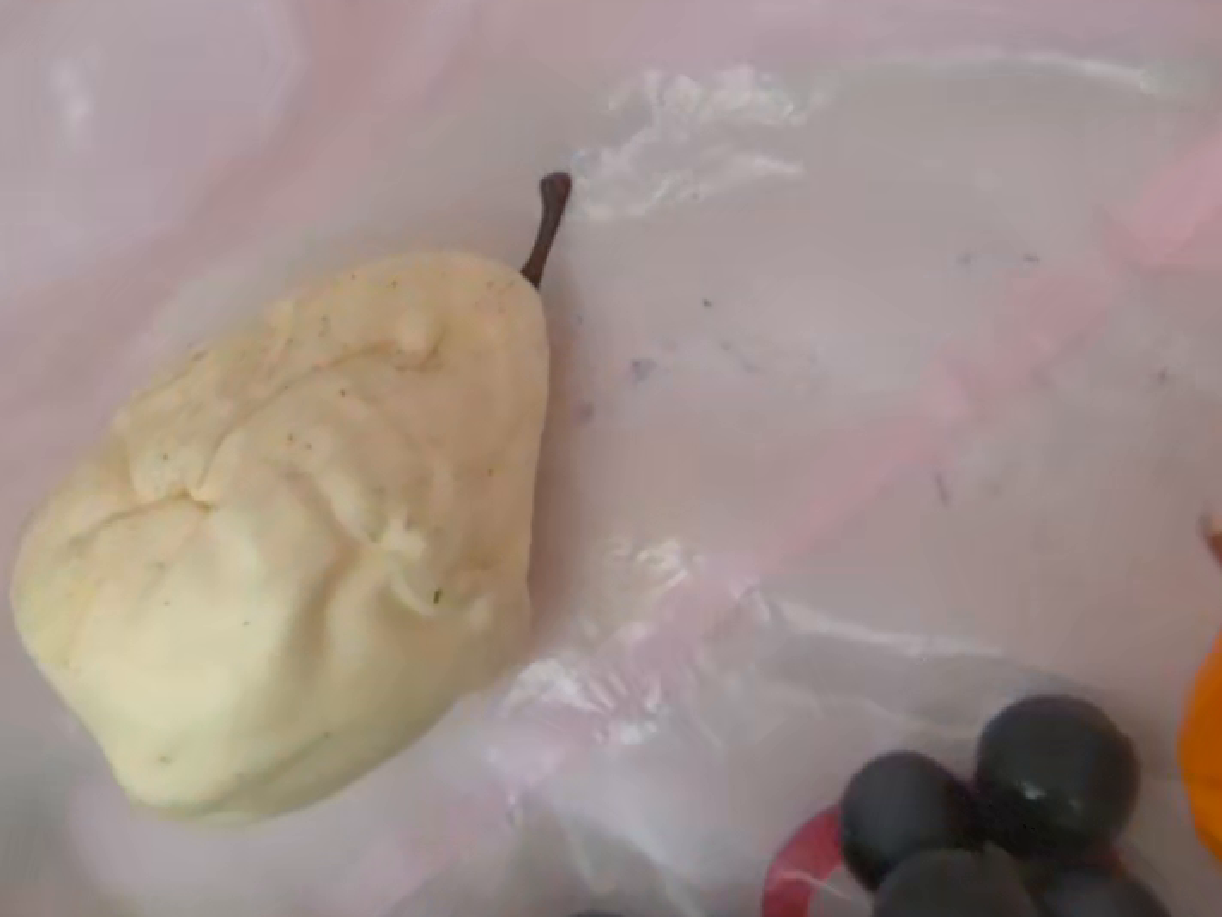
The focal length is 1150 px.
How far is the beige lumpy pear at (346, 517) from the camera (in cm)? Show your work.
Actual size ≈ 7.7 cm
Endpoints: (65, 705), (551, 381)
Size in pixels = √((551 - 65)² + (705 - 381)²) = 584 px
Distance from the camera = focal length · actual size / size in pixels = 1150 · 7.7 / 584 = 15.2 cm
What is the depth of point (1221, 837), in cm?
11.5
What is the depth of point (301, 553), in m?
0.15
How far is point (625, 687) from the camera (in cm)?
18.0
